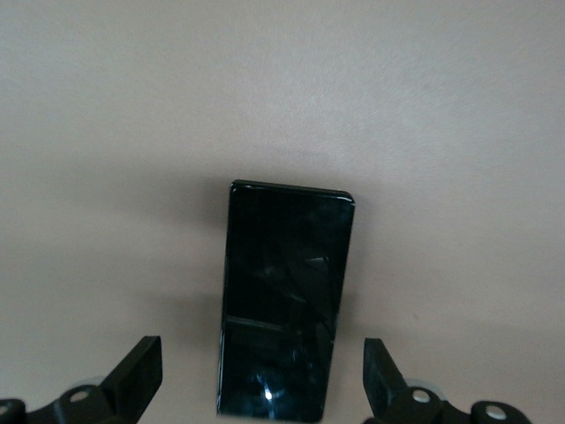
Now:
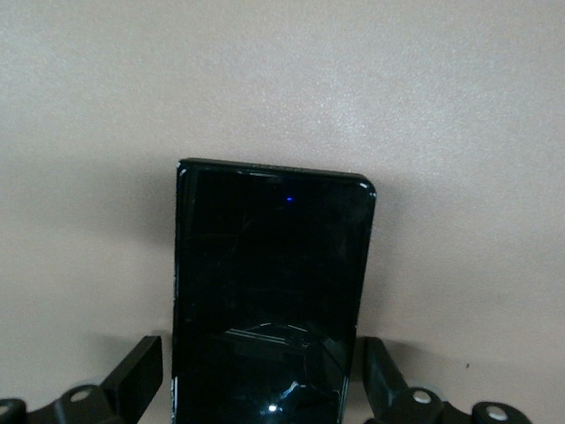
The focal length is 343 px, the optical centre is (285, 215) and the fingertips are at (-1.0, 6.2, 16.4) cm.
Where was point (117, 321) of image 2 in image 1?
[155, 286]
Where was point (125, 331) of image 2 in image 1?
[161, 293]
